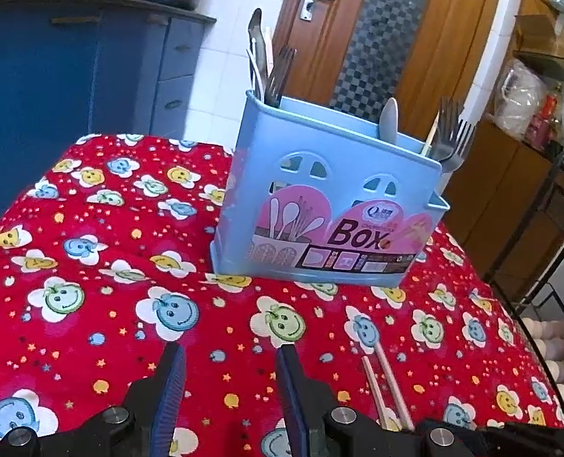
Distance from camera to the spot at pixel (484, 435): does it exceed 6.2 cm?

yes

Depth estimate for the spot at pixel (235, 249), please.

approximately 24.3 cm

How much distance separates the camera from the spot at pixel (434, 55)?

approximately 118.1 cm

